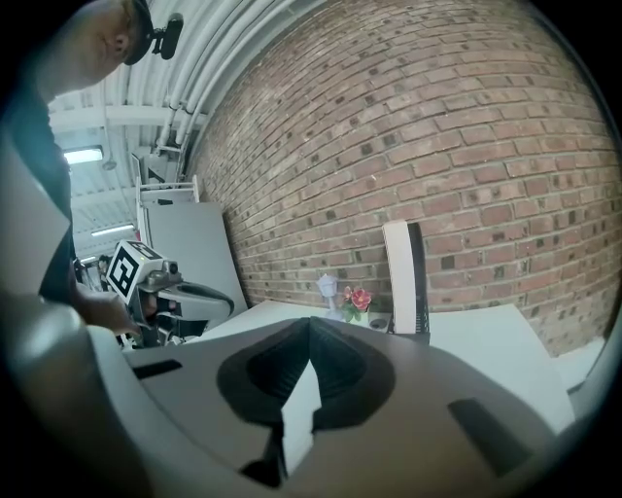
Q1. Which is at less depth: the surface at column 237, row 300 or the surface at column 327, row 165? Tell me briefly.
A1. The surface at column 327, row 165 is closer.

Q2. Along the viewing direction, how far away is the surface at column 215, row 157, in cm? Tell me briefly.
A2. The depth is 104.6 cm.

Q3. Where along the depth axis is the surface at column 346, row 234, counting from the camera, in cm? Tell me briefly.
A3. Close to 53.2 cm.

